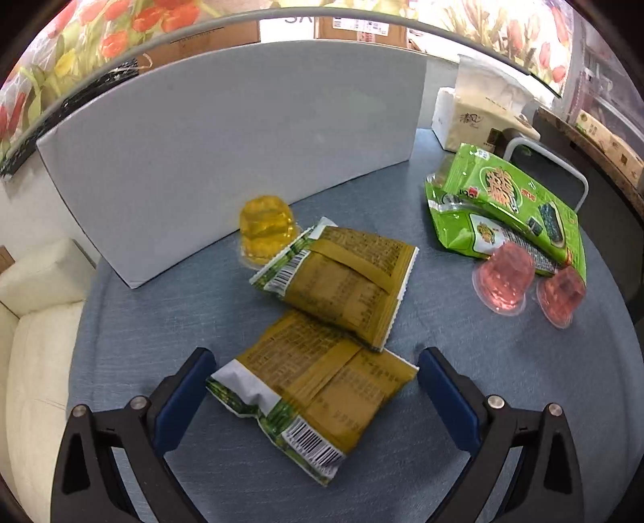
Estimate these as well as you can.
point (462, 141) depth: 9.3 in
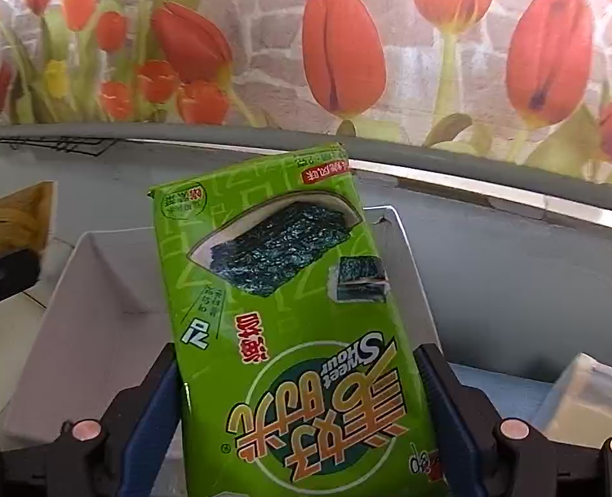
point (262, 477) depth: 3.5 in
